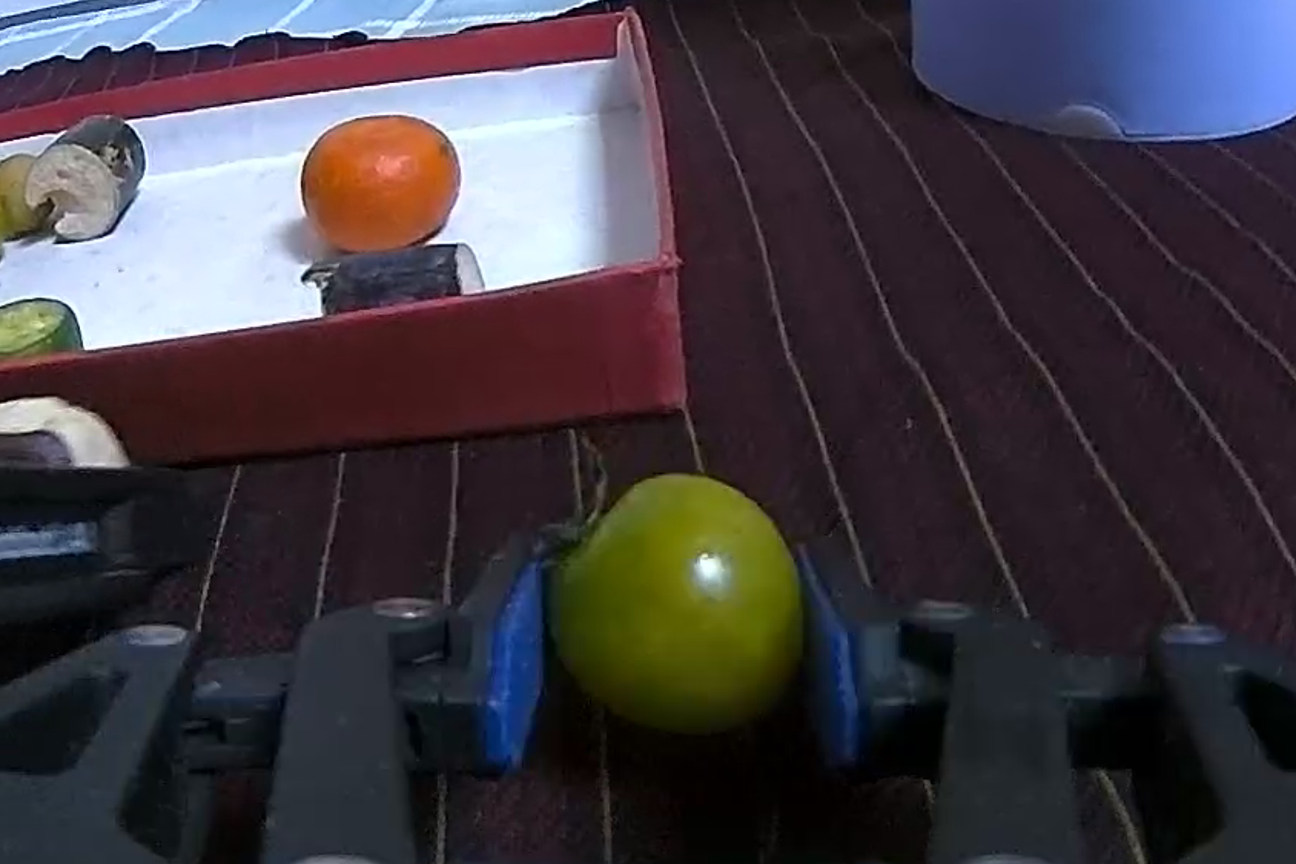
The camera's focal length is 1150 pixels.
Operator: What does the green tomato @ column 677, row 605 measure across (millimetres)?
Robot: approx. 29 millimetres
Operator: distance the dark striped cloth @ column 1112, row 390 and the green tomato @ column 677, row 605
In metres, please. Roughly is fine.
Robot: approx. 0.13 metres
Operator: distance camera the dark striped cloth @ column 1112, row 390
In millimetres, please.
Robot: approx. 213 millimetres
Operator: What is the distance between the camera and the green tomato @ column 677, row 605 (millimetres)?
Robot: approx. 121 millimetres
